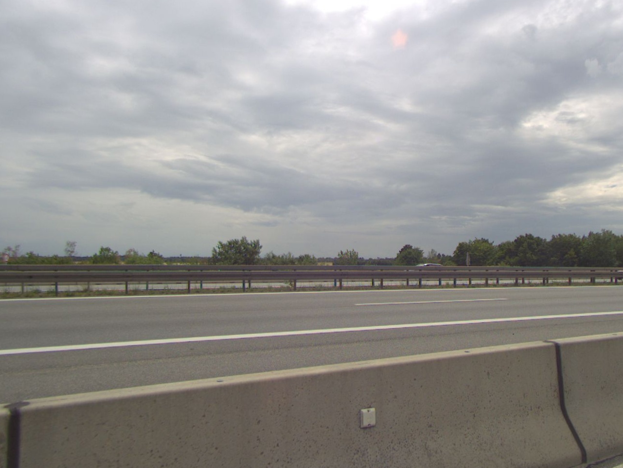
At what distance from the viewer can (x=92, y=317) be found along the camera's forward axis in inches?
388

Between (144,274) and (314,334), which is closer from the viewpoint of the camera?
(314,334)

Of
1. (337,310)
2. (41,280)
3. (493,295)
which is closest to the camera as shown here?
(337,310)

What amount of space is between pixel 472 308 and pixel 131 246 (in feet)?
156

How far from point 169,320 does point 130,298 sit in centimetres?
423

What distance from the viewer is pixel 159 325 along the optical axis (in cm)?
903

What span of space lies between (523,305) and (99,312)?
1076 centimetres

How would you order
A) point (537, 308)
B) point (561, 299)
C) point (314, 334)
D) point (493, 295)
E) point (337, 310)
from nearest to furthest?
1. point (314, 334)
2. point (337, 310)
3. point (537, 308)
4. point (561, 299)
5. point (493, 295)

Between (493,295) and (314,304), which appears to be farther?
(493,295)

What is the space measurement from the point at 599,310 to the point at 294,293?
865cm

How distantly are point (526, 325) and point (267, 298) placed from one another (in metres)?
7.04

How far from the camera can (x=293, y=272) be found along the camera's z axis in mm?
18309

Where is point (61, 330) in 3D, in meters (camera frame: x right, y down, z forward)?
(-4.33, 1.61, 8.49)

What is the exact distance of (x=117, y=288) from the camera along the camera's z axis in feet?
55.0

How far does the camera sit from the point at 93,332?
8.23 m

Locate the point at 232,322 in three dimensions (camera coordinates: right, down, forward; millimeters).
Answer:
(-1531, 1653, 9385)

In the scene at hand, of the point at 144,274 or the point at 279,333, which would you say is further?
the point at 144,274

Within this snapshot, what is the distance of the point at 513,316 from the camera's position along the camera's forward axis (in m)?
10.7

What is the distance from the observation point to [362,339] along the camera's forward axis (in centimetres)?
775

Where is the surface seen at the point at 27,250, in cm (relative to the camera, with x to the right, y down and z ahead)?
(-2889, 165, 5053)

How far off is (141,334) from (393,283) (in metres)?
13.7

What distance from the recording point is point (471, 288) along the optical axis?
716 inches

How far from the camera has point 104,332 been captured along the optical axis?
27.2 ft
